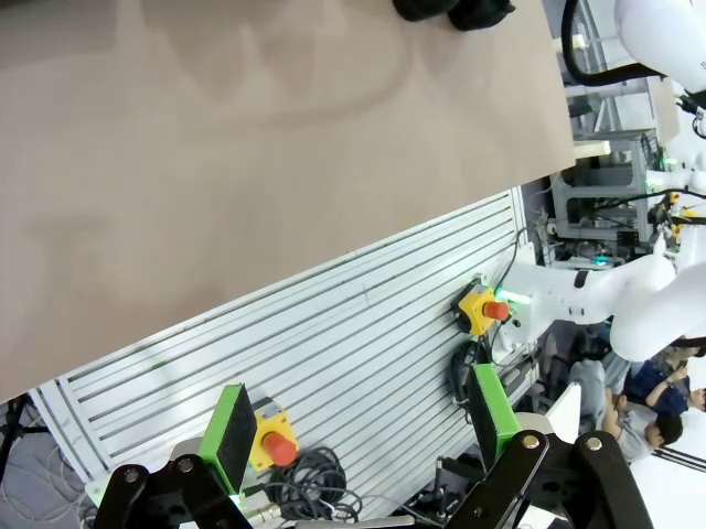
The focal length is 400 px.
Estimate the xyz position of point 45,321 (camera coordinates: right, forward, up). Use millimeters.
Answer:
(-276, 275, -45)

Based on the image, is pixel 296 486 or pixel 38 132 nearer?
pixel 38 132

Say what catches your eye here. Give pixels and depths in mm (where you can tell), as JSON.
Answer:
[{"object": "grey slatted panel", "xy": [364, 321], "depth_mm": 676}, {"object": "cable coil", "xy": [321, 484]}]

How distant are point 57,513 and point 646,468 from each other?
326.7 centimetres

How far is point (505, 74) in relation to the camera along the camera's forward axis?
64.6 centimetres

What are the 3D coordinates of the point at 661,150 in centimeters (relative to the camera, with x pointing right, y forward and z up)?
(207.5, 210.4, 82.5)

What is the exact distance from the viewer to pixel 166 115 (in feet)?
1.070

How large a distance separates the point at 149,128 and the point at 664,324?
0.800 m

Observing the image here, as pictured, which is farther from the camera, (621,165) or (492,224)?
(621,165)

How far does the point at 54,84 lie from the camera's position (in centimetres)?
25.5

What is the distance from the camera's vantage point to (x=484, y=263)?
86.5 cm

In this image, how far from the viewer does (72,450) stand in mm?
395

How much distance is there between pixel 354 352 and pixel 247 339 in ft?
0.642

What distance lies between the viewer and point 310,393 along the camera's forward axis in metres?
0.623

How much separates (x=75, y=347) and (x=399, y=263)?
539 millimetres

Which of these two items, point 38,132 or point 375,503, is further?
point 375,503

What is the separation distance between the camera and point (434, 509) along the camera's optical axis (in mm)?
791

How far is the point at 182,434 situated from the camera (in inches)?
19.48
